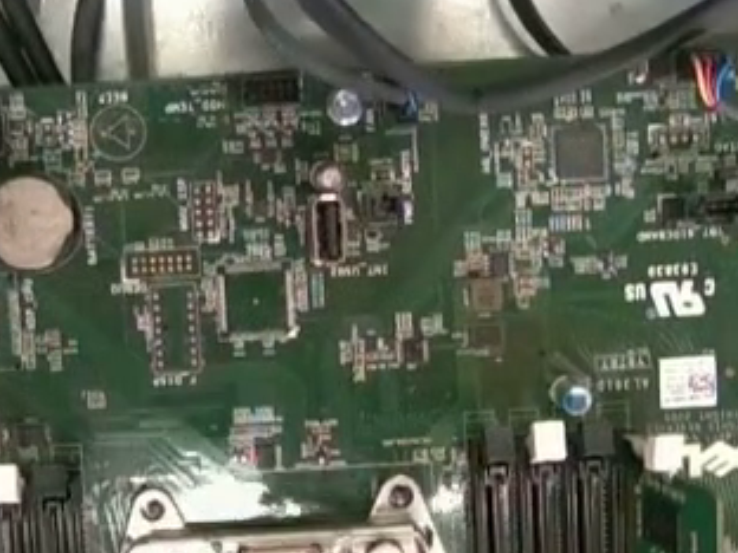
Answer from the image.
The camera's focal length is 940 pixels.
camera range to the surface at (13, 258)	196 millimetres
distance camera to the surface at (164, 133)	204 millimetres
point-to-point distance the surface at (431, 459)–the surface at (95, 76)	118 millimetres
the surface at (431, 459) depth	216 millimetres
depth reading for the surface at (60, 8)	215 millimetres
the surface at (109, 514) ↔ the surface at (60, 8) distance	119 millimetres
